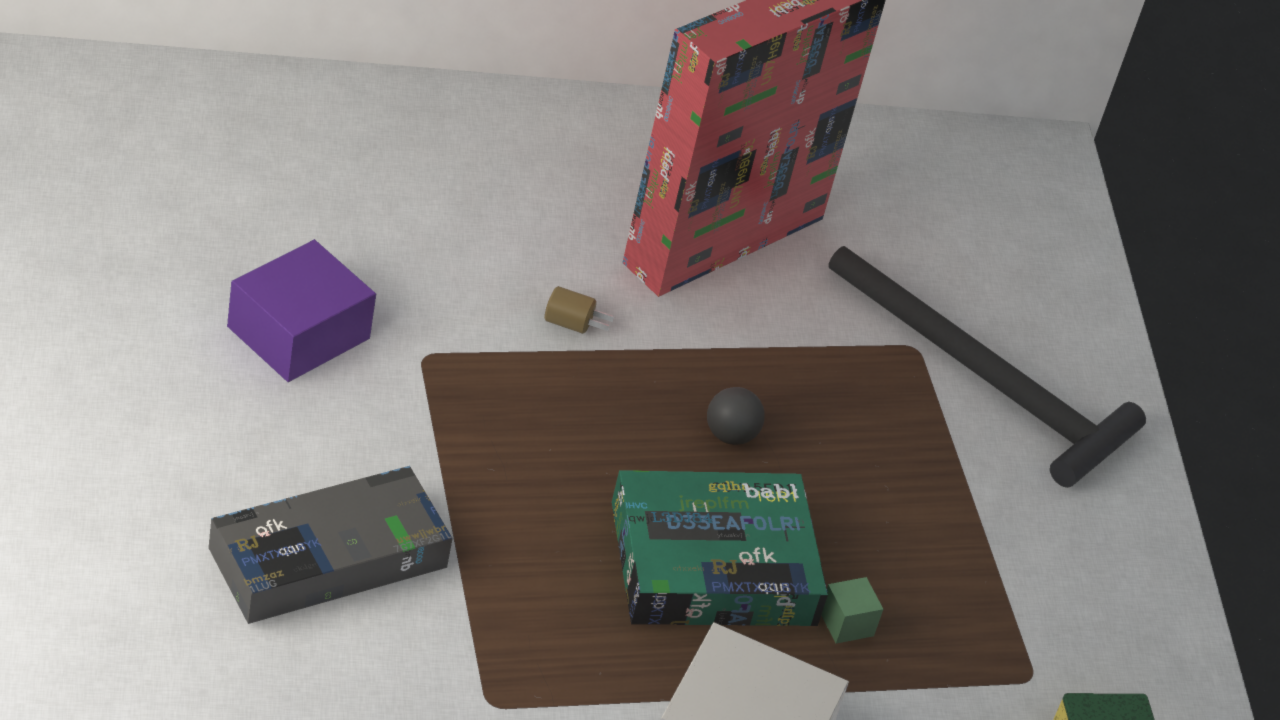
- 3D distance between the hammer at (999,373) and the spot at pixel (790,616): 36 cm
- estimated depth of the box at (329,543): 227 cm
- the spot at pixel (807,528) depth from viewpoint: 236 cm
- the hammer at (999,373) camera range: 255 cm
- the cube at (851,610) range from camera: 231 cm
- camera depth of the spot at pixel (790,616): 233 cm
